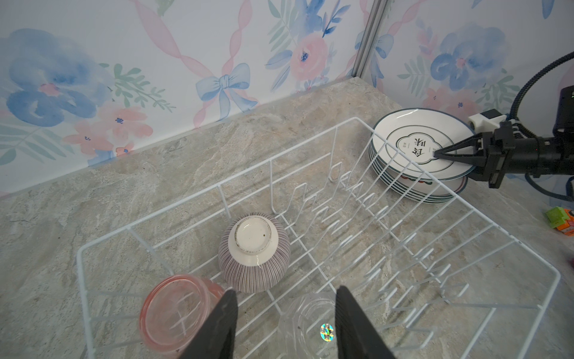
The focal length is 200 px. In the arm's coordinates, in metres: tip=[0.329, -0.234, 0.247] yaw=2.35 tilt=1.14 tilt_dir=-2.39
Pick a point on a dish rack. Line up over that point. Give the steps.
Dish rack: pixel (451, 287)
Where the gripper would land: (272, 336)
Error right in the image ≈ 0.296 m
Error up in the image ≈ 0.059 m
Image right, in the arm's axes = (cos(yaw), sin(yaw)) = (cos(2.35), sin(2.35)) = (-0.703, 0.711)
Image up, in the arm's axes = (-sin(yaw), cos(yaw)) = (-0.711, -0.703)
Move = error right · image right + error up · image up = 0.296 · (-0.703, 0.711) + 0.059 · (-0.711, -0.703) = (-0.250, 0.169) m
Goal = tip + move = (0.329, -0.234) + (-0.250, 0.169) = (0.079, -0.065) m
Length of the move = √((-0.250)² + 0.169²) = 0.302 m
Lined up before moving (within 0.02 m)? 0.302 ≥ 0.02, so no
